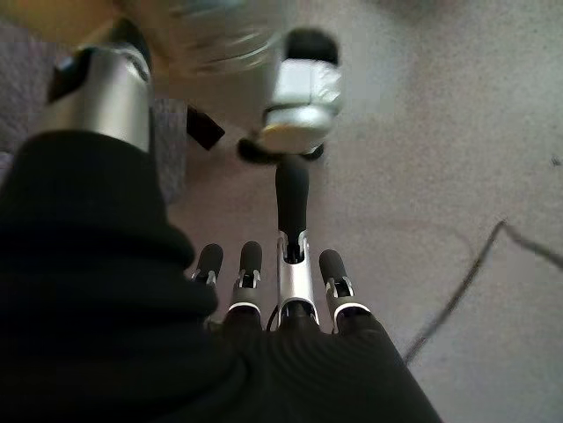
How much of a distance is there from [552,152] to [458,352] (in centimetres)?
40.6

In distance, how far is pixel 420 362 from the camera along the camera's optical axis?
56.5 centimetres

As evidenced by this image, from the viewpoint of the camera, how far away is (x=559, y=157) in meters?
0.394

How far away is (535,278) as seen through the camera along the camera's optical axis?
1.457 feet

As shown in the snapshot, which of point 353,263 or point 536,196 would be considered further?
point 353,263

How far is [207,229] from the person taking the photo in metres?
0.734

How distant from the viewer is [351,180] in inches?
21.69

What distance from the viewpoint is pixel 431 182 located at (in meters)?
0.490

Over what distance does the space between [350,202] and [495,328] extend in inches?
14.13

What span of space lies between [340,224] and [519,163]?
30.7 cm

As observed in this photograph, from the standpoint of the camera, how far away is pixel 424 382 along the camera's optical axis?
0.567 metres

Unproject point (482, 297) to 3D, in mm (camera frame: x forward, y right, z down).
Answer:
(491, 422, 156)

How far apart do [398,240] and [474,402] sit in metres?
0.378

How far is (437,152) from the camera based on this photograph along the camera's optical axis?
18.78 inches

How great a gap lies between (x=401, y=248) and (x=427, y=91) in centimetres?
29.7

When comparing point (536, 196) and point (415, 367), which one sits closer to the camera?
point (536, 196)

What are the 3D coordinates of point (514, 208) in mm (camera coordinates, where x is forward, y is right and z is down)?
(434, 427, -10)

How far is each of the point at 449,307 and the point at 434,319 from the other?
4.1cm

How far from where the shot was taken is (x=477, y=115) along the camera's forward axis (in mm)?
441

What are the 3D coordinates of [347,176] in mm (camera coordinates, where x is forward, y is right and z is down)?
(552, 188, -80)
